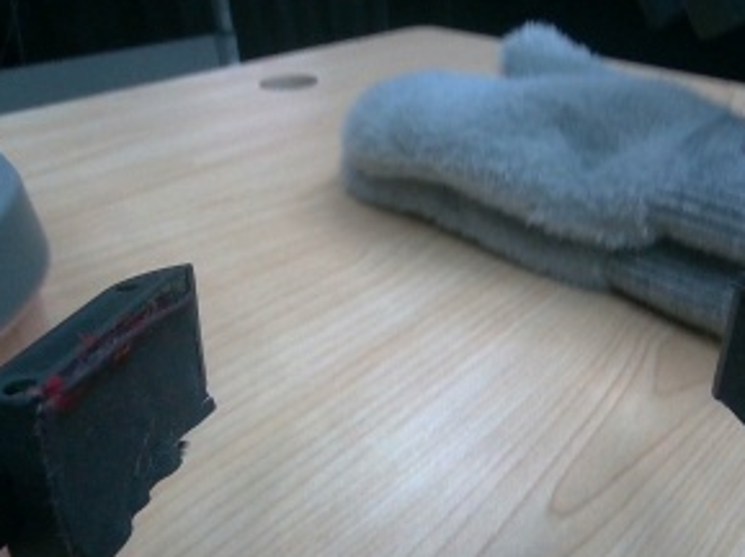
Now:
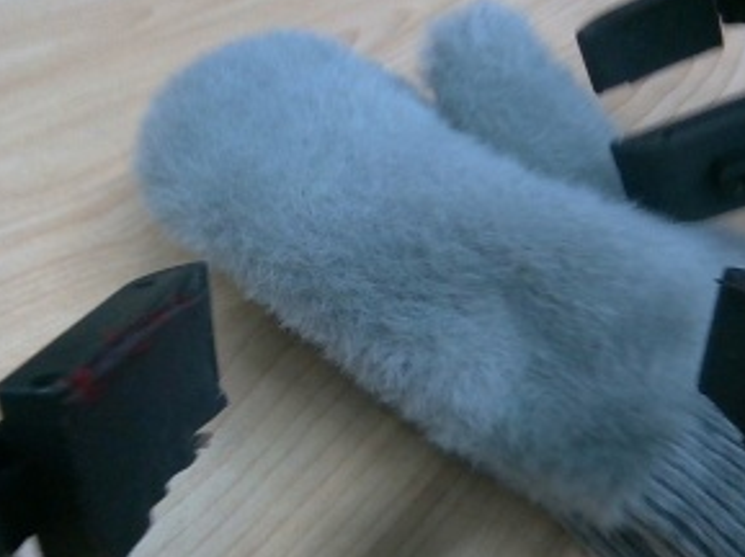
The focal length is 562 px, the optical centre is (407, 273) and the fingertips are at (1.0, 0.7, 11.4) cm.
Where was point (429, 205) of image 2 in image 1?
[516, 90]
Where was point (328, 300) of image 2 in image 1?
[461, 144]
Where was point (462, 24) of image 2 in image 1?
[519, 37]
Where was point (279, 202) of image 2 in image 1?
[431, 110]
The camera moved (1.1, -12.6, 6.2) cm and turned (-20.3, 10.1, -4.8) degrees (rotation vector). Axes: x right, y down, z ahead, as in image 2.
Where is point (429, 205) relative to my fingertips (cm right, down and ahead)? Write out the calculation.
Match in image 1: (516, 90)
Lens distortion: small
With the camera's turn undone = (516, 90) rotated by (20.3, -10.1, 4.8) degrees = (453, -155)
Disparity in y = -155 - 205 = -360 px
Pixels from centre = -155 - 273 = -428 px
Depth = (focal length * move down - pixels from centre * move ahead) / disparity = (562 * (-12.6) - (-428) * 6.2) / (-360) = (-7081.2 - (-2653.6)) / (-360) = -4427.6 / (-360) = 12.3 cm
Right of the camera = (x - centre x) * depth / focal length = (429 - 407) * 12.3 / 562 = 0.5 cm
Down from the camera = (y - centre y) * depth / focal length = (205 - 273) * 12.3 / 562 = -1.5 cm
Offset = (right, down, depth) - fingertips = (0.5, -1.5, 12.3) - (1.0, 0.7, 11.4) = (-0.5, -2.2, 0.9) cm
Between the fingers? no
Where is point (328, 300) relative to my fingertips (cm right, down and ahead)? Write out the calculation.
Match in image 1: (461, 144)
Lens distortion: small
With the camera's turn undone = (461, 144) rotated by (20.3, -10.1, 4.8) degrees = (383, -93)
Disparity in y = -93 - 300 = -393 px
Pixels from centre = -93 - 273 = -366 px
Depth = (focal length * move down - pixels from centre * move ahead) / disparity = (562 * (-12.6) - (-366) * 6.2) / (-393) = (-7081.2 - (-2269.2)) / (-393) = -4812 / (-393) = 12.2 cm
Right of the camera = (x - centre x) * depth / focal length = (328 - 407) * 12.2 / 562 = -1.7 cm
Down from the camera = (y - centre y) * depth / focal length = (300 - 273) * 12.2 / 562 = 0.6 cm
Offset = (right, down, depth) - fingertips = (-1.7, 0.6, 12.2) - (1.0, 0.7, 11.4) = (-2.7, -0.1, 0.8) cm
Between the fingers? maybe
